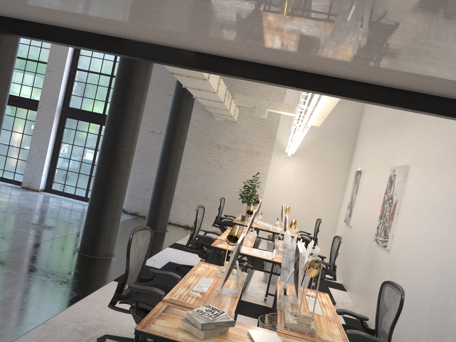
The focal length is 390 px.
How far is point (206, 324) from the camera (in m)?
2.480
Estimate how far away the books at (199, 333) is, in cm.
250.4
